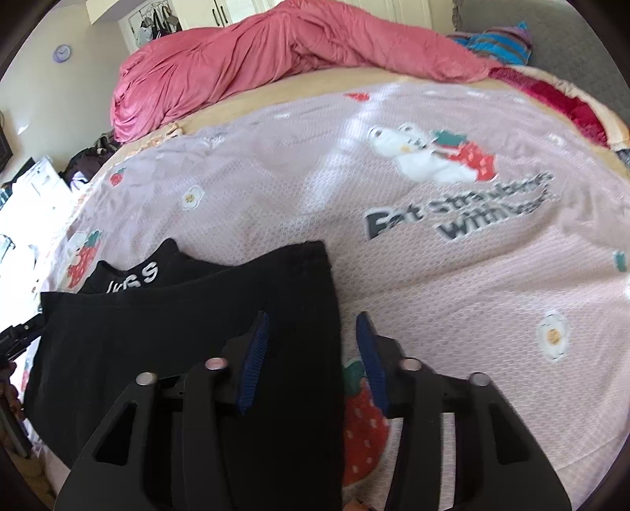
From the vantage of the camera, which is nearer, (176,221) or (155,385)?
(155,385)

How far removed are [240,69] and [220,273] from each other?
935 millimetres

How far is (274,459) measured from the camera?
87mm

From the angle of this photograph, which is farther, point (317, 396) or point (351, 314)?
point (351, 314)

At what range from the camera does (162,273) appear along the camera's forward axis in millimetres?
191

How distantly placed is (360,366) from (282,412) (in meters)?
0.051

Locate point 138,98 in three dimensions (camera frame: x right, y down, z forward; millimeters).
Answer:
(-792, -726, 689)

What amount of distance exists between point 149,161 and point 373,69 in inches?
30.89

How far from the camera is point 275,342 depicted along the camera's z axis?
12.8 cm

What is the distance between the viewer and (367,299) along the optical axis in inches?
5.84

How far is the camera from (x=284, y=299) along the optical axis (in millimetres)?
141

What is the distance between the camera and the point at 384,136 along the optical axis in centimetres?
26.3

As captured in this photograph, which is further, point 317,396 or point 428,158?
point 428,158

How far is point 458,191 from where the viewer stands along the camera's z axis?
19.0 cm

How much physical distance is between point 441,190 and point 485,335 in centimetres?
13.6

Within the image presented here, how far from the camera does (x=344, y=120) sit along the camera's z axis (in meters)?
0.313

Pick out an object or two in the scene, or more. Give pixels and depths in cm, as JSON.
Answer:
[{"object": "blanket", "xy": [452, 275], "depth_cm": 14.3}]

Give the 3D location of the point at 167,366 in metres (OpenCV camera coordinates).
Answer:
(-0.101, 0.075, 0.134)
